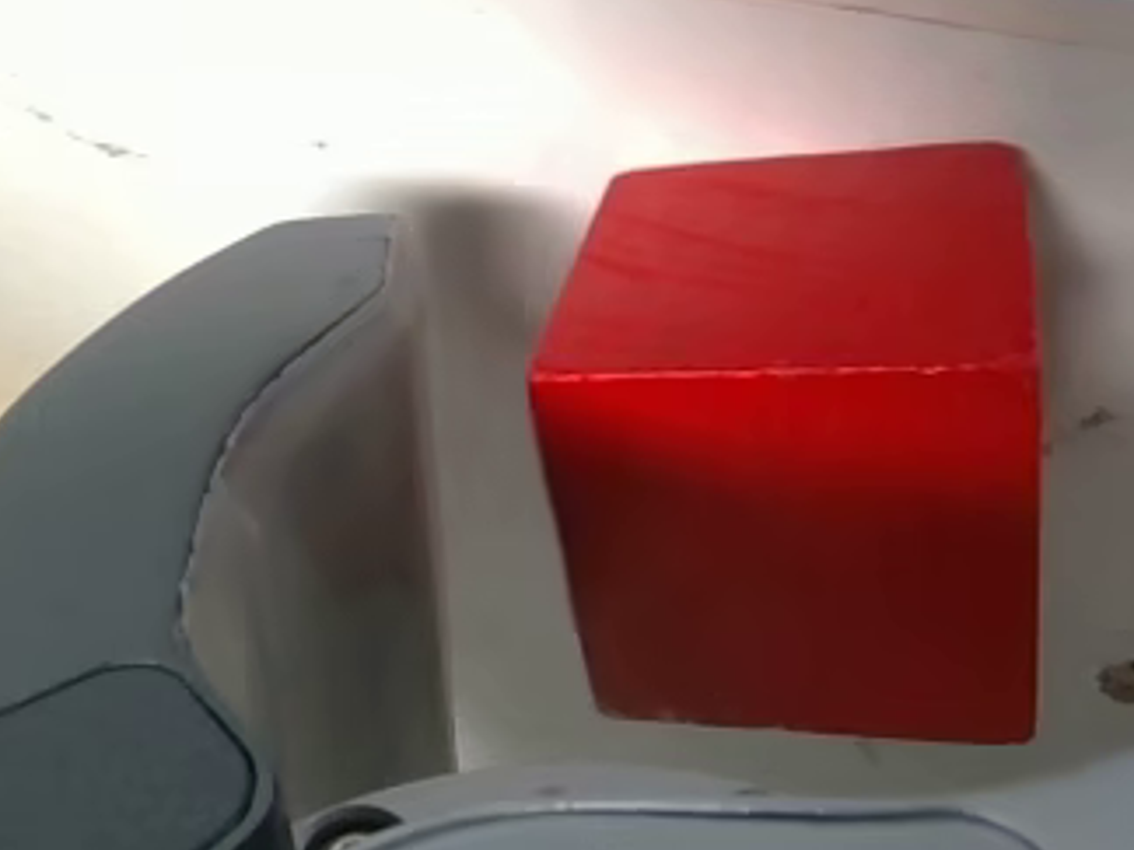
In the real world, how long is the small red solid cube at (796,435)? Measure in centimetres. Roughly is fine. 5 centimetres.
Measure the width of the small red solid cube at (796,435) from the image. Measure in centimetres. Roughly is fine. 4 centimetres.
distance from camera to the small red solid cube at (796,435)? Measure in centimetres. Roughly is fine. 11 centimetres.
